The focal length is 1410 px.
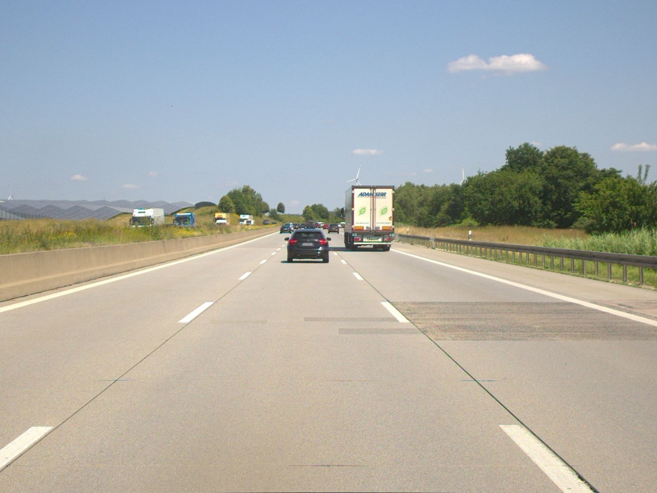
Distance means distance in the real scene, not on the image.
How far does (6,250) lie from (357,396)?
59.3ft

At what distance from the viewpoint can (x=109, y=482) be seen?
8.43 m

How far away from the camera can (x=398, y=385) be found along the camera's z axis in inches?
530

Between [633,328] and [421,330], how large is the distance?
329 cm

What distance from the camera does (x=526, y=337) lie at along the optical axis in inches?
768

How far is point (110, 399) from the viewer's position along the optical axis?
12283mm

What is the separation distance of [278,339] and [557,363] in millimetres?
4604

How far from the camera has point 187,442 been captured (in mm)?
9845

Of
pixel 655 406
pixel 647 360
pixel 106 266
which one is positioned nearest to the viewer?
pixel 655 406

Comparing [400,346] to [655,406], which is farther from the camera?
[400,346]

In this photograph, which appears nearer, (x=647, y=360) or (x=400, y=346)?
(x=647, y=360)

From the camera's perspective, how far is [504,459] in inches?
366

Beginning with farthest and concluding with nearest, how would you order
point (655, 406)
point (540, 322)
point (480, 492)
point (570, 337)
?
point (540, 322) > point (570, 337) > point (655, 406) > point (480, 492)

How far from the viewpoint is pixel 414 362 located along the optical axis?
15659 millimetres

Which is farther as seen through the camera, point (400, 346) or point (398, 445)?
point (400, 346)

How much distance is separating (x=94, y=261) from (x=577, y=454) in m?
30.9

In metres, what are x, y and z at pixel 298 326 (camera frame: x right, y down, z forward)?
(-0.45, 1.20, 21.06)

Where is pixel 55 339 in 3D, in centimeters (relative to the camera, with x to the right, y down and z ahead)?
(-360, 121, 1856)

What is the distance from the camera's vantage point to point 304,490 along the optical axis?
814 centimetres

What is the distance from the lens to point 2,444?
9.79m

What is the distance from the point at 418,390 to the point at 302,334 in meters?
6.79

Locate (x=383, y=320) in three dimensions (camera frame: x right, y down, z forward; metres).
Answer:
(0.90, 1.19, 22.94)

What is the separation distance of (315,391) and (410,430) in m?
2.47
